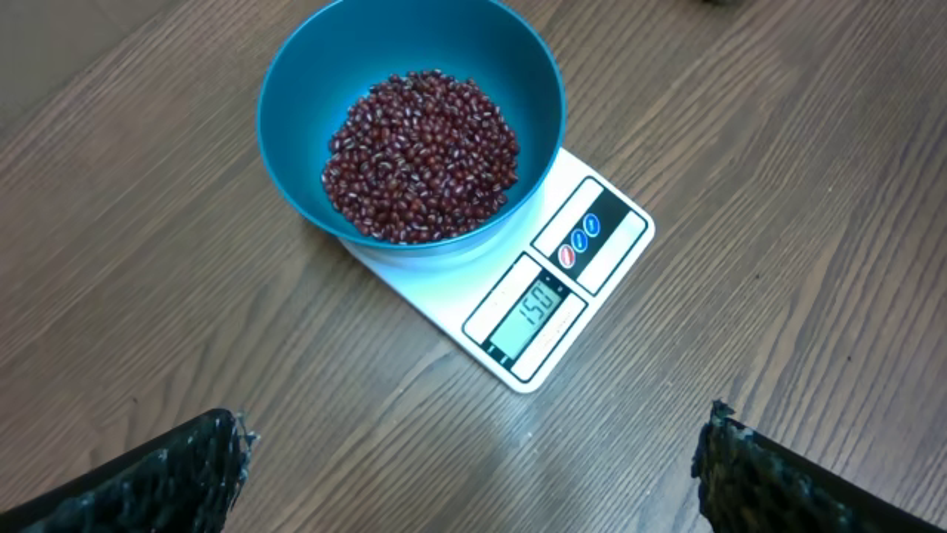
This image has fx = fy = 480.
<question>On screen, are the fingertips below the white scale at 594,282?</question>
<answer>yes</answer>
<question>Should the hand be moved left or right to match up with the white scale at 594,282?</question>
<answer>right</answer>
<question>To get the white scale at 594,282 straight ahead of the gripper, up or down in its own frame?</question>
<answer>down</answer>
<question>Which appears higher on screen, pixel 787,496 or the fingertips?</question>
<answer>the fingertips</answer>
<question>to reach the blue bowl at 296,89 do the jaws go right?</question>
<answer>no</answer>
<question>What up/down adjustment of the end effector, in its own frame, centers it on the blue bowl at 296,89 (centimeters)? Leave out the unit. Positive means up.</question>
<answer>4.3</answer>
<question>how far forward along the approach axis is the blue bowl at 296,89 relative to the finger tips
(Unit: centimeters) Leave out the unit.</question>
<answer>23.0</answer>
